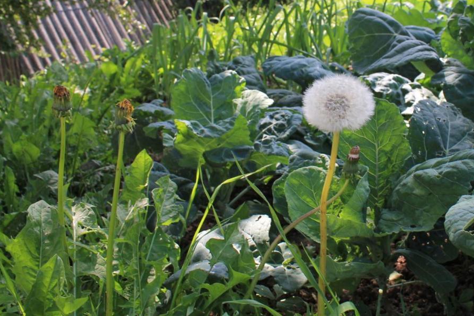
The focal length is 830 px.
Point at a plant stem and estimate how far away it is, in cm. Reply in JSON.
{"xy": [324, 224], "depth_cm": 58.2}
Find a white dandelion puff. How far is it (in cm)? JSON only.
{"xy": [338, 103], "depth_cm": 57.5}
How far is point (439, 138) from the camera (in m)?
0.748
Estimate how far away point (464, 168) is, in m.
0.653
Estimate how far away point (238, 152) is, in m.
0.813
